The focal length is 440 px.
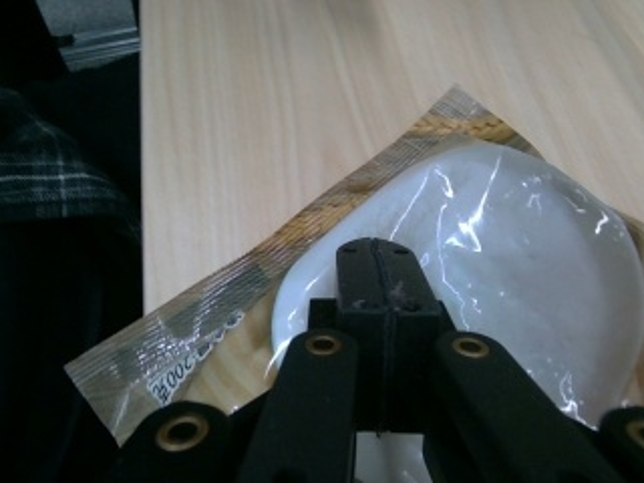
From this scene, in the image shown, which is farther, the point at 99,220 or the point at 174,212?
the point at 99,220

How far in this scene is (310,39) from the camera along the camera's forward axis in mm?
181

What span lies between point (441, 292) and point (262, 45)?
0.13 meters

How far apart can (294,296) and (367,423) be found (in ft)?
0.13

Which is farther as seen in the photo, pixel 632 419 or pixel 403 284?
pixel 403 284

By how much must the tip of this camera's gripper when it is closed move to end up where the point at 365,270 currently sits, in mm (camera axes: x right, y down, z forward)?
(-1, -1, -23)

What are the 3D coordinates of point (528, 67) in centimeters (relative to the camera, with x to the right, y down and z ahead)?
(8.0, -6.7, 16.8)

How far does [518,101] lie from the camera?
0.529 ft

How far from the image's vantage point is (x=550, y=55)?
0.17 metres

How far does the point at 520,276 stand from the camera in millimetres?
112

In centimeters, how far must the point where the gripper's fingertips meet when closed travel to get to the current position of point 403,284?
2.9

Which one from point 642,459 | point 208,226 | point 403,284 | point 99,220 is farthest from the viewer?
point 99,220

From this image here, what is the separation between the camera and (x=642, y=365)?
0.10m

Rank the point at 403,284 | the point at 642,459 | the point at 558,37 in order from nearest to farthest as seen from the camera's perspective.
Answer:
the point at 642,459 → the point at 403,284 → the point at 558,37

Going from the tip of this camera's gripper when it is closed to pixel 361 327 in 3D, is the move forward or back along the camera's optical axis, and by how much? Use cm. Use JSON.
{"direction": "back", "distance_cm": 3.7}

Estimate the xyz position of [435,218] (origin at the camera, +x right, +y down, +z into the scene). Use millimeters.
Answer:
(31, -6, 120)

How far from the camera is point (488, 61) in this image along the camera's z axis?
17.0 centimetres

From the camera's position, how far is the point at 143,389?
0.354ft

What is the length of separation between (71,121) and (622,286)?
270 mm

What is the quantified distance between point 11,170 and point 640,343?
0.24 m

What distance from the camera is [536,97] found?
161 millimetres

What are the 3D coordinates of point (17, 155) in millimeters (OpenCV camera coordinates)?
(-136, -38, 195)

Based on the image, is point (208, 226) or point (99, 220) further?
point (99, 220)

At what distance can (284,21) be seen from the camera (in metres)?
0.19

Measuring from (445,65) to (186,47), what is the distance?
107mm

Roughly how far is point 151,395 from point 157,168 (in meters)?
0.09

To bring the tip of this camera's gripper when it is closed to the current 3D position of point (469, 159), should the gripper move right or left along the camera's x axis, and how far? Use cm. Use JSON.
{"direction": "right", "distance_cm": 3.2}
